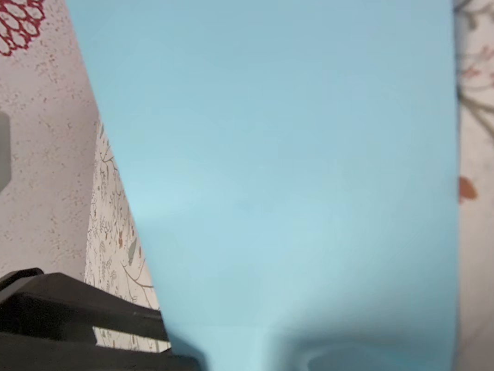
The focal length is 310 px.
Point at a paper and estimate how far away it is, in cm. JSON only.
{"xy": [270, 68], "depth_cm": 8.0}
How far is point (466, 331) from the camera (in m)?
0.065
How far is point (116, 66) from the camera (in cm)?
9.4
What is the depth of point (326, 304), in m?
0.089
